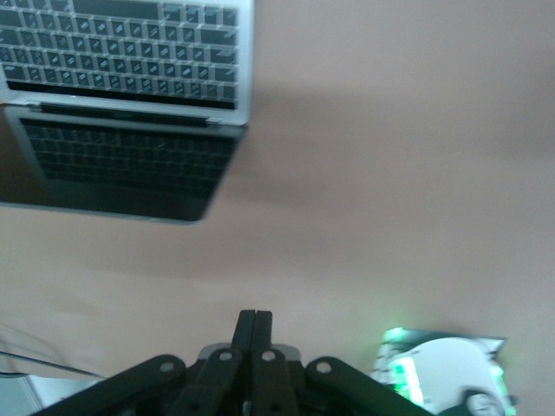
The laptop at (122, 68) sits 374mm from the camera.
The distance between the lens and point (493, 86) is 364mm.
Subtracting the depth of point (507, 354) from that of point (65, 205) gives -343mm.
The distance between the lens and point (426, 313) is 538mm.
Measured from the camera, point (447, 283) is 505mm away.
